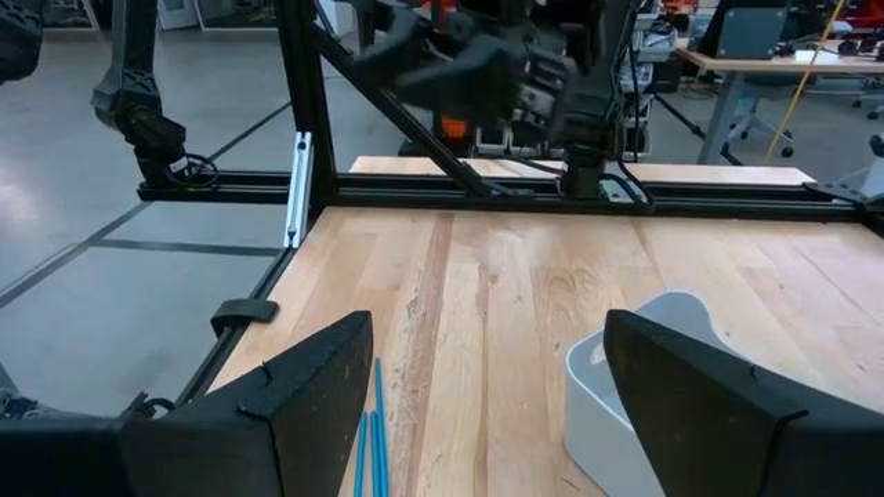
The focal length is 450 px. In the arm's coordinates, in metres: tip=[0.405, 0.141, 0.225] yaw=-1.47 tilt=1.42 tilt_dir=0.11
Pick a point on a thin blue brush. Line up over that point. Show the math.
Thin blue brush: pixel (381, 436)
Spot straight below the gripper: below the picture
Offset right in the picture ≈ -0.069 m
Offset up in the picture ≈ 0.134 m
Picture right, in the arm's axes = (cos(yaw), sin(yaw)) = (cos(-1.47), sin(-1.47)) = (0.101, -0.995)
Picture up, in the arm's axes = (-sin(yaw), cos(yaw)) = (0.995, 0.101)
Move = offset right × picture right + offset up × picture up = -0.069 × (0.101, -0.995) + 0.134 × (0.995, 0.101) = (0.126, 0.082) m
New position = tip + move = (0.405, 0.141) + (0.126, 0.082) = (0.531, 0.223) m
Distance to move = √(0.126² + 0.082²) = 0.150 m
Lined up to begin with (within 0.02 m)? 0.150 ≥ 0.02, so no
